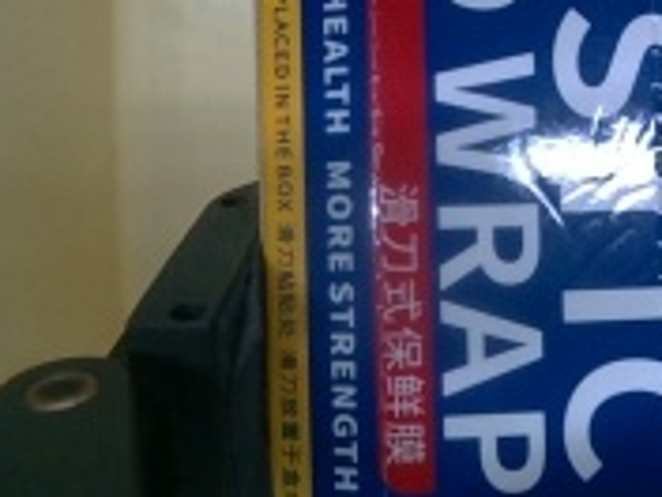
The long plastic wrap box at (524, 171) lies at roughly 82 mm from the camera.
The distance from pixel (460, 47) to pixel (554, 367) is 34 mm.
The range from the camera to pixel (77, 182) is 258 mm.
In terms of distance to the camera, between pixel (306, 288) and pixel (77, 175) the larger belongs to pixel (77, 175).
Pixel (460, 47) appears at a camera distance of 82 mm.
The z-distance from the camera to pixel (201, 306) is 76 mm.
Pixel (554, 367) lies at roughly 82 mm from the camera.
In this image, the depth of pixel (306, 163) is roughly 84 mm.
